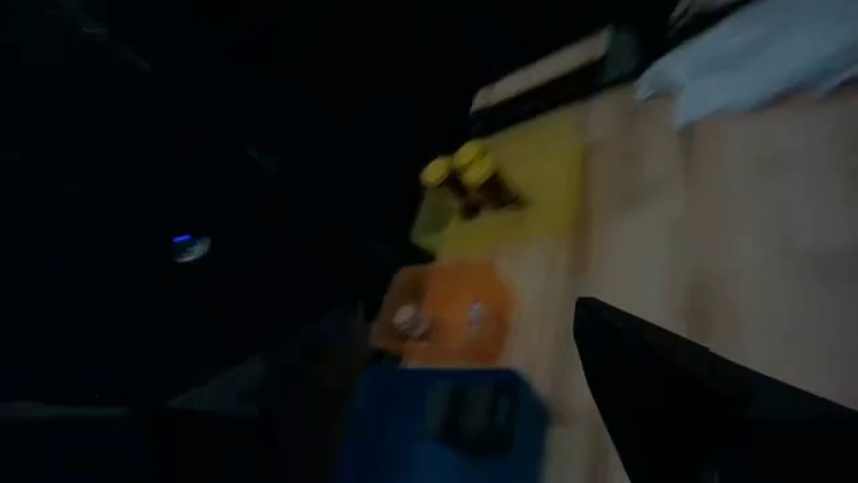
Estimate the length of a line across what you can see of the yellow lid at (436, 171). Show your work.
Physical size: about 5.8 cm
Edges: (424, 184), (449, 158)
Apparent size = sqrt((449 - 424)^2 + (184 - 158)^2) = 36 px
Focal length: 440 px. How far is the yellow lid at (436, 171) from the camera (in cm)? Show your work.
Distance from the camera = focal length * physical size / apparent size = 440 * 5.8 / 36 = 70.9 cm
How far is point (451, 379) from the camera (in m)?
0.491
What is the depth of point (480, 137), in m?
0.884
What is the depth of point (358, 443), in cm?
55.7
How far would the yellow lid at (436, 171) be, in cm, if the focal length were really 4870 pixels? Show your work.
Distance from the camera = focal length * physical size / apparent size = 4870 * 5.8 / 36 = 784.6 cm
